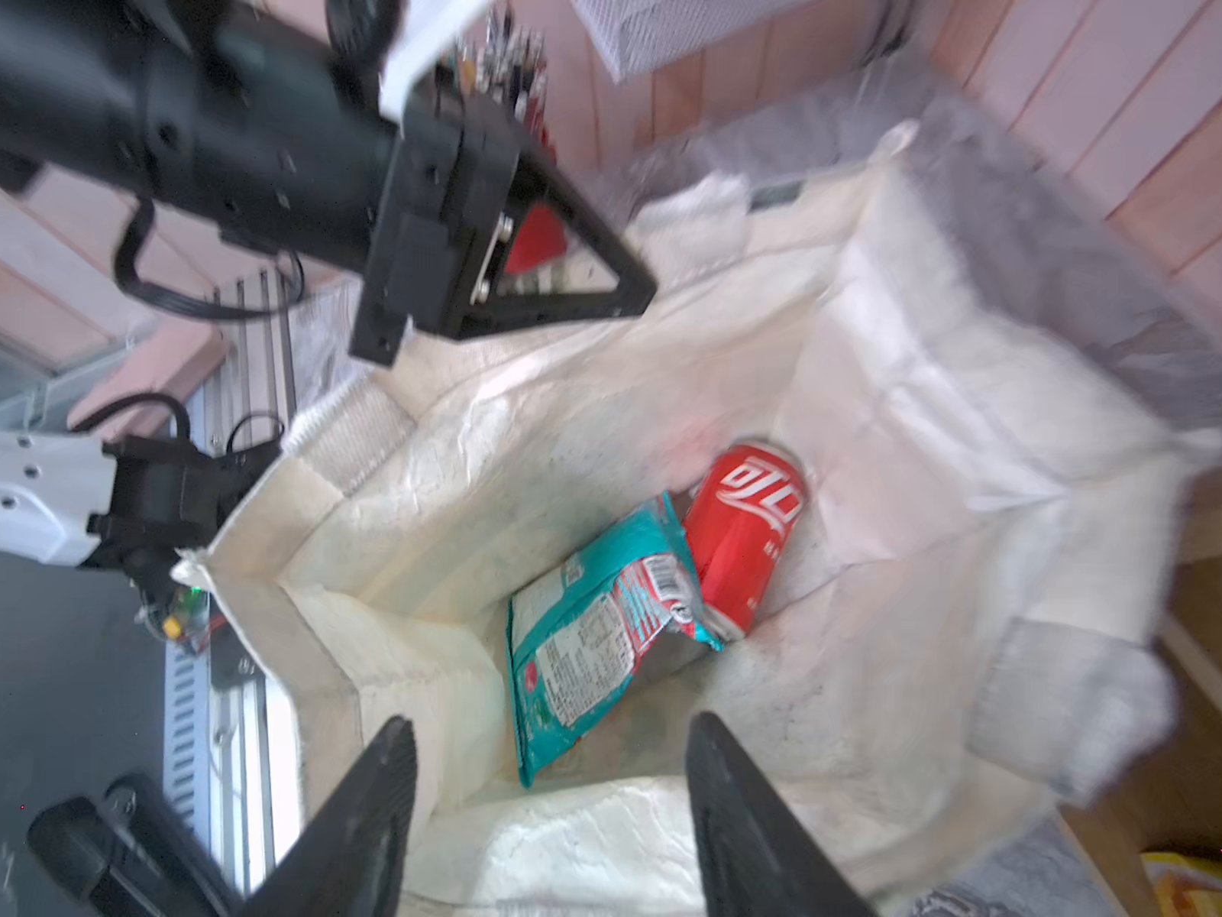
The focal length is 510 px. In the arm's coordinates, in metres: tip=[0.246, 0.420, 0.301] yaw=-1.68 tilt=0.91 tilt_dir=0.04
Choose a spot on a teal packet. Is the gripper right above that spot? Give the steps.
Teal packet: pixel (589, 636)
Spot straight below the gripper: (620, 714)
Gap right in the image ≈ -0.013 m
Gap up in the image ≈ 0.039 m
Image right, in the arm's axes = (cos(yaw), sin(yaw)) = (cos(-1.68), sin(-1.68)) = (-0.109, -0.994)
Image up, in the arm's axes = (-sin(yaw), cos(yaw)) = (0.994, -0.109)
Move = gap right · image right + gap up · image up = -0.013 · (-0.109, -0.994) + 0.039 · (0.994, -0.109) = (0.040, 0.009) m
Goal = tip + move = (0.246, 0.420) + (0.040, 0.009) = (0.286, 0.429) m
Distance to move = √(0.040² + 0.009²) = 0.041 m
Lined up (within 0.02 m)? 0.041 ≥ 0.02, so no
